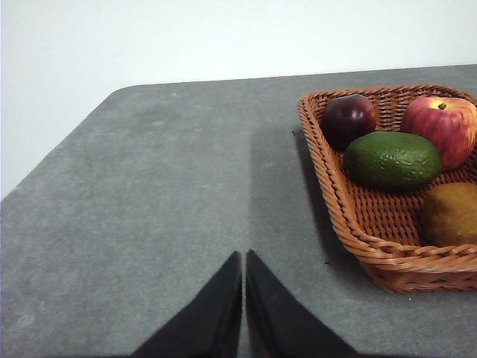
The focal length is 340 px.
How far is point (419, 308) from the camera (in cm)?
23.3
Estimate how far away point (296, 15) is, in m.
0.642
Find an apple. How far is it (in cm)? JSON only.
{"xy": [443, 119], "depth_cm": 31.9}
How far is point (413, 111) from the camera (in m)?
0.338
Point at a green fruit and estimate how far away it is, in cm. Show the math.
Location: (386, 160)
Edge pixels: (392, 131), (392, 189)
Size in the image = 189 − 131 = 58 px
True size ≈ 5.5 cm
Depth = focal length × true size / size in the image = 340 × 5.5 / 58 = 32.2 cm
